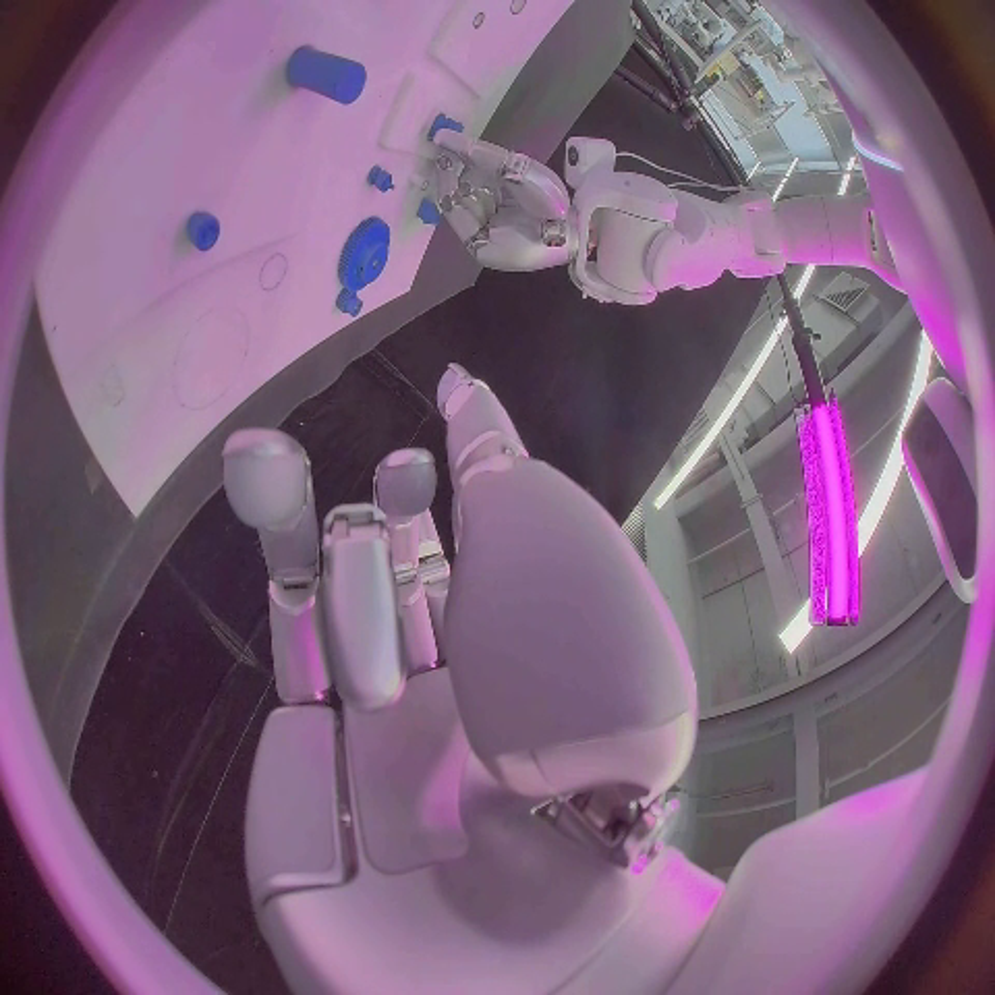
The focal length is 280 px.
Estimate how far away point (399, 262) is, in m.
0.289
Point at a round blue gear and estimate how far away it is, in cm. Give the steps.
Location: (363, 253)
Opposite edges: (350, 292), (379, 218)
Size in the image = √((379 − 350)² + (292 − 218)²) = 79 px
Actual size ≈ 6.0 cm
Distance from the camera = focal length × actual size ÷ size in the image = 280 × 6.0 ÷ 79 = 21.3 cm
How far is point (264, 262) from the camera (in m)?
0.120
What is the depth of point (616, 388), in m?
1.073
